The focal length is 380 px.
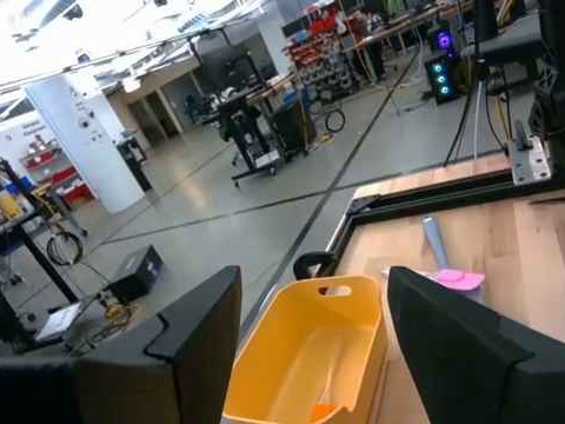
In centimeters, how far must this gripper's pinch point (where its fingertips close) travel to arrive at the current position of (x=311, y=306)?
40.5

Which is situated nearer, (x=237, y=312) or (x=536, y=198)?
(x=237, y=312)

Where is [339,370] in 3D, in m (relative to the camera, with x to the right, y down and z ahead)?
(0.067, 0.185, 0.443)

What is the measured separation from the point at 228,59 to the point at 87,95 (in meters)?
2.68

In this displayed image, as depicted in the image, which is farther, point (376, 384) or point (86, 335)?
point (86, 335)

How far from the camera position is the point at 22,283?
167.88 inches

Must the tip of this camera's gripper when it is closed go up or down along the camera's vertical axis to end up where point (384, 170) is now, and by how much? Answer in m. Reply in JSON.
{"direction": "up", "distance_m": 0.370}

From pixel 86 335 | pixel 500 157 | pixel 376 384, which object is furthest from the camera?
pixel 86 335

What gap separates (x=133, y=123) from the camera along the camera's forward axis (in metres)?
6.16

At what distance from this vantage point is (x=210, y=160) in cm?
596.6

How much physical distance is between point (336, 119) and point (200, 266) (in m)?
3.10

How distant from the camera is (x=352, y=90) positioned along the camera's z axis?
5.75 m

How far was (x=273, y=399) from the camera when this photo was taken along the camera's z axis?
0.43 meters

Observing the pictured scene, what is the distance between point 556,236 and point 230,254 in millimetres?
2673

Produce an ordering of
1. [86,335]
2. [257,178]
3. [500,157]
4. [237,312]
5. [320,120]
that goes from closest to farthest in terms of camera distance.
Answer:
[237,312]
[500,157]
[86,335]
[257,178]
[320,120]

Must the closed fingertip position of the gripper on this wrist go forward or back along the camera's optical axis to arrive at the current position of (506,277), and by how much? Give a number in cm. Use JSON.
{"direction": "forward", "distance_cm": 35.8}

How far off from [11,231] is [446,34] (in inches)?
172.04

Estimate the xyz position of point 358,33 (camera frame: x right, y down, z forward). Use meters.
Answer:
(1.053, -2.481, 5.302)

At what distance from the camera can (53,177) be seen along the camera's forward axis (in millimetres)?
5676

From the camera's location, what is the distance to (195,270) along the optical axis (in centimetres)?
305.9

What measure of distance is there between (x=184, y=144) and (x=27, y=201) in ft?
11.71

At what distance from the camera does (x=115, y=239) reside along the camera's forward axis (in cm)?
481.2

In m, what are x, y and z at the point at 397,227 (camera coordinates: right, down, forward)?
(0.203, 0.028, 0.677)

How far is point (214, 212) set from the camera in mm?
4130

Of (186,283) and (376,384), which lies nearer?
(376,384)

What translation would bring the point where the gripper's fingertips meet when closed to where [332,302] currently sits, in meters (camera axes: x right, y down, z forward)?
(0.054, 0.095, 0.379)

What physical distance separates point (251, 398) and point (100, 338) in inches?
106.70
